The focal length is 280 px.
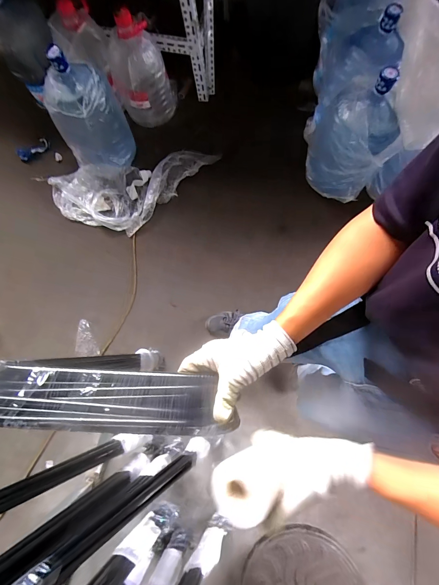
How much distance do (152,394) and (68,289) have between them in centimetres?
124.2

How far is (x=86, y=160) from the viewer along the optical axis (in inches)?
51.43

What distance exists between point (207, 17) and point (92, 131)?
0.76m

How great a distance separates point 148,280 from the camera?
3.940 ft

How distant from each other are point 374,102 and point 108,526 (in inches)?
52.76

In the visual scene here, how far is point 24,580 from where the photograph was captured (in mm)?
347

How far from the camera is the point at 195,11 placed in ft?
3.67

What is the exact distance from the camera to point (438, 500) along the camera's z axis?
0.869 feet

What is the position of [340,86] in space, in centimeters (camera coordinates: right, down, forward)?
(45.8, -77.8, 106.3)

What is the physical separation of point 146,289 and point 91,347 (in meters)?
0.34

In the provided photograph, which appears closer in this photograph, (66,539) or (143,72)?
(66,539)

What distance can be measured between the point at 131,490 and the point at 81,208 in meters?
1.15

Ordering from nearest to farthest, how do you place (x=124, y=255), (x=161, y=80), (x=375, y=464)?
1. (x=375, y=464)
2. (x=161, y=80)
3. (x=124, y=255)

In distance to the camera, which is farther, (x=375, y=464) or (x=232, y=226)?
(x=232, y=226)

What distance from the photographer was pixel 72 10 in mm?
1102

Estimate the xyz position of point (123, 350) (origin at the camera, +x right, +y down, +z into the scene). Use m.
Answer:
(-0.425, 0.260, 1.253)

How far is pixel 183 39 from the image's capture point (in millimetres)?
1238

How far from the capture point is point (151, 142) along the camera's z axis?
59.49 inches

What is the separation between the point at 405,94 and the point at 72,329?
160.5 cm

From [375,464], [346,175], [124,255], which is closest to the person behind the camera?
[375,464]

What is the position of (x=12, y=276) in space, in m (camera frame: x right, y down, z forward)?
(-0.918, -0.071, 1.250)

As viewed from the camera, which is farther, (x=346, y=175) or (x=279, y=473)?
(x=346, y=175)

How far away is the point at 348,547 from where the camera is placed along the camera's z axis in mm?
1004
